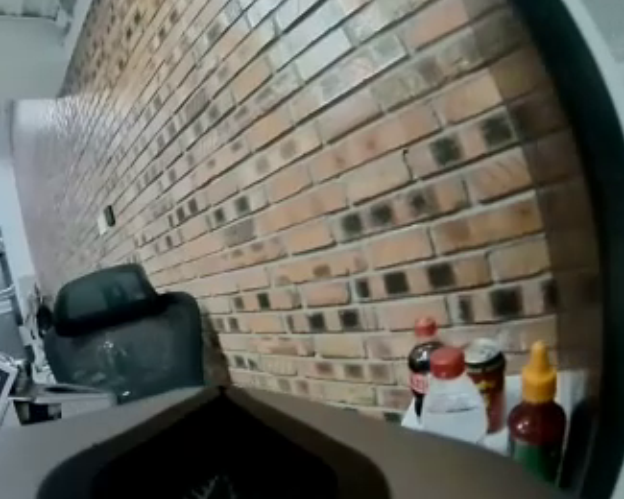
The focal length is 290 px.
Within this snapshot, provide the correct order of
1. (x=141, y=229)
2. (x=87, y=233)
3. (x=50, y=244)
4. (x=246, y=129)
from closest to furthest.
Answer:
(x=246, y=129) → (x=141, y=229) → (x=87, y=233) → (x=50, y=244)

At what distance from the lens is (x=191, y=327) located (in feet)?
2.442

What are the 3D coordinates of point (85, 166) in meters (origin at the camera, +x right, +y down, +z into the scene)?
(-1.158, -0.452, 1.170)

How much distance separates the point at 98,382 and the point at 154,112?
858mm

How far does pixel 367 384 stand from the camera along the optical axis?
0.578 m

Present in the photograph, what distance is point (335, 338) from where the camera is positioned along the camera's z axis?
23.58 inches

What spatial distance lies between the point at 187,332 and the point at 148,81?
0.795 m

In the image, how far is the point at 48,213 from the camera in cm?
194.9

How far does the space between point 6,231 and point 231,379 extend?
5.688 meters

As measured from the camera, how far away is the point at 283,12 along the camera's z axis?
47.2 cm

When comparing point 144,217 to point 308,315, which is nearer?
point 308,315

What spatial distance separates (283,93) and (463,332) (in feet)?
1.719

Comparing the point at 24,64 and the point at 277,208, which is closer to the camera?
the point at 277,208

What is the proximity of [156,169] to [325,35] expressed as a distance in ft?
2.110

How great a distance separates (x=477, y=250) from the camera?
0.429m

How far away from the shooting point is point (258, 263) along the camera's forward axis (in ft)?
2.183

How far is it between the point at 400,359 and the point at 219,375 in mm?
599

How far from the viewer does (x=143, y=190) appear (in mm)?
884

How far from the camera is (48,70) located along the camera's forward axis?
1.052 m

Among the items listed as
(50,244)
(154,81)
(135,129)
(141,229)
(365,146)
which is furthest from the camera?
(50,244)

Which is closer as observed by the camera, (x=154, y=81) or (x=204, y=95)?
(x=204, y=95)

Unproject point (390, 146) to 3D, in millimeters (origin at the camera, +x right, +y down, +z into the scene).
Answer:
(128, -158, 456)

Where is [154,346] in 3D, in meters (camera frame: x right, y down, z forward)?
(-0.431, 0.285, 0.715)
